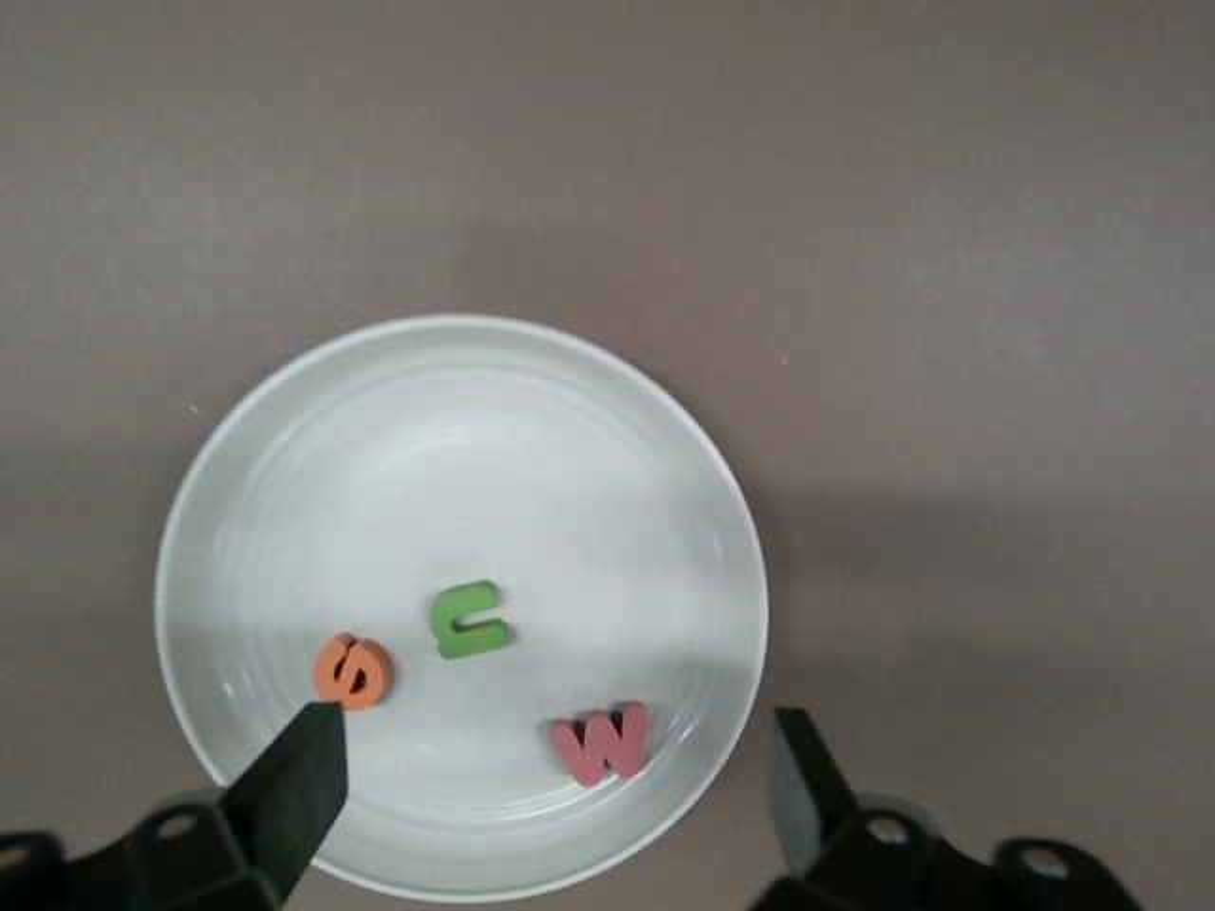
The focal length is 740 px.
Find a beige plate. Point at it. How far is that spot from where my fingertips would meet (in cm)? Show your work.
Where the fingertips would meet: pixel (563, 725), depth ≈ 16.4 cm
Beige plate: pixel (287, 458), depth ≈ 24.3 cm
Ahead = object depth − fingertip depth = 24.3 − 16.4 = 7.9 cm
Right of the fingertips ≈ -9.7 cm
Down from the fingertips ≈ -6.0 cm
Total distance = √(ahead² + right² + down²) = √(7.9² + (-9.7)² + (-6.0)²) = 13.9 cm
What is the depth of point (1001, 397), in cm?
26.2
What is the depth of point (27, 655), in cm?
26.2
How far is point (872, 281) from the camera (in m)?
0.256
